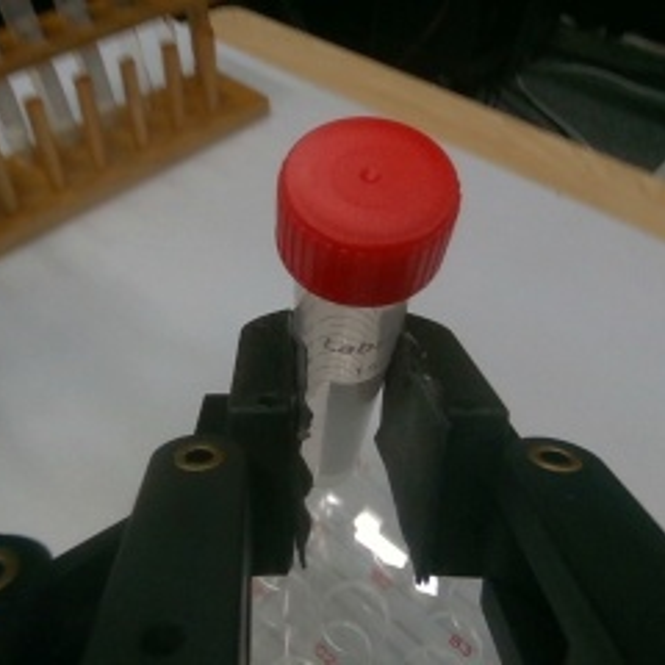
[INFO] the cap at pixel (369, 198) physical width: 1.6 cm
